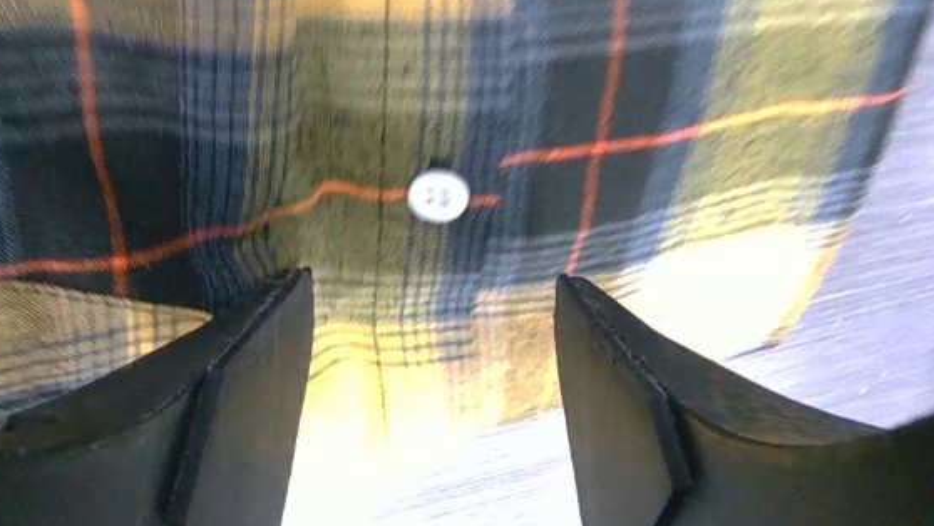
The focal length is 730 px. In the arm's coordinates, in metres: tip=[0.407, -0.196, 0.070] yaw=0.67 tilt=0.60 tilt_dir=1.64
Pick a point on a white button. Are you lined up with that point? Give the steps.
White button: pixel (441, 186)
Going straight down, the gripper lands at: (380, 217)
Offset right in the picture ~ 0.016 m
Offset up in the picture ~ 0.005 m
Picture right, in the arm's axes = (cos(yaw), sin(yaw)) = (cos(0.67), sin(0.67)) = (0.784, 0.621)
Picture up, in the arm's axes = (-sin(yaw), cos(yaw)) = (-0.621, 0.784)
Move = offset right * picture right + offset up * picture up = 0.016 * (0.784, 0.621) + 0.005 * (-0.621, 0.784) = (0.009, 0.014) m
New position = tip + move = (0.407, -0.196) + (0.009, 0.014) = (0.416, -0.182) m
Length of the move = sqrt(0.009**2 + 0.014**2) = 0.017 m
Lined up (within 0.02 m)? 0.017 < 0.02, so yes
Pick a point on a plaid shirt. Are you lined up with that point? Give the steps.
Plaid shirt: pixel (134, 19)
Going straight down, the gripper lands at: (380, 217)
Offset right in the picture ~ -0.050 m
Offset up in the picture ~ 0.051 m
Picture right, in the arm's axes = (cos(yaw), sin(yaw)) = (cos(0.67), sin(0.67)) = (0.784, 0.621)
Picture up, in the arm's axes = (-sin(yaw), cos(yaw)) = (-0.621, 0.784)
Move = offset right * picture right + offset up * picture up = -0.050 * (0.784, 0.621) + 0.051 * (-0.621, 0.784) = (-0.071, 0.009) m
New position = tip + move = (0.407, -0.196) + (-0.071, 0.009) = (0.336, -0.187) m
Length of the move = sqrt((-0.071)**2 + 0.009**2) = 0.072 m
Lined up (within 0.02 m)? 0.072 >= 0.02, so no
